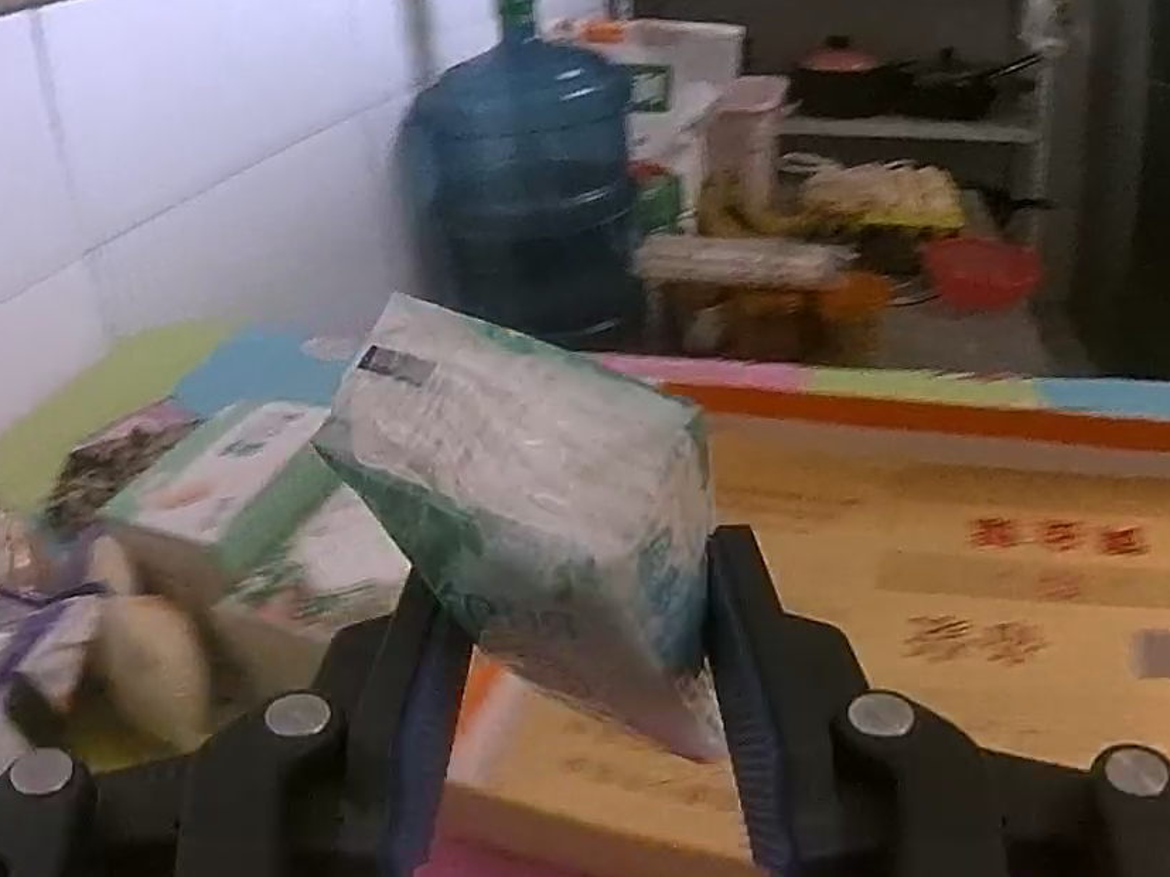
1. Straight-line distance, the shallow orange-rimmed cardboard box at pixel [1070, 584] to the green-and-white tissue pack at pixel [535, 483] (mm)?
Approx. 278 mm
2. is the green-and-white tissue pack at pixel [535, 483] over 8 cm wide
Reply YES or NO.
NO
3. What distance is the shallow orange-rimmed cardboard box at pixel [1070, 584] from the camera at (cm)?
Approx. 28.1 cm
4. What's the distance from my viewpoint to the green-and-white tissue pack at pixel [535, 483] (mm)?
Approx. 93 mm
